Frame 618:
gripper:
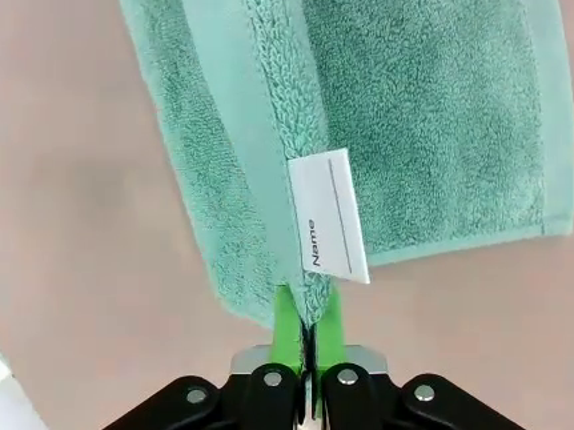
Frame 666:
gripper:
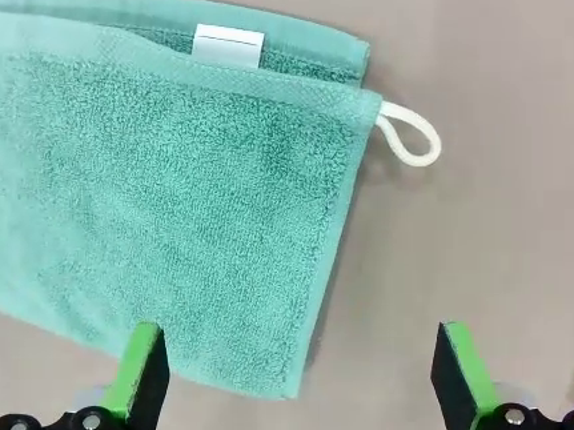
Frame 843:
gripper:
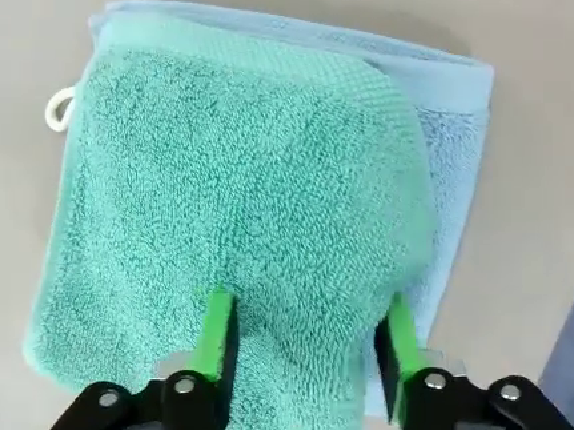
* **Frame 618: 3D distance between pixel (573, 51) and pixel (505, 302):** 0.13 metres
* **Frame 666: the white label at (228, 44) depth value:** 0.20 metres
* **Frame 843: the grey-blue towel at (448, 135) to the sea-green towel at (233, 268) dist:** 0.10 metres
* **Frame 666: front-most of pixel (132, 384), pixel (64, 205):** pixel (132, 384)
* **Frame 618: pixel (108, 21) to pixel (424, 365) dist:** 0.26 metres
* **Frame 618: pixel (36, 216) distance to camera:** 0.29 metres
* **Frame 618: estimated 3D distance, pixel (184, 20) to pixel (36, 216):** 0.16 metres
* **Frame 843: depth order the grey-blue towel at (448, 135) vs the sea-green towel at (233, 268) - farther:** the grey-blue towel
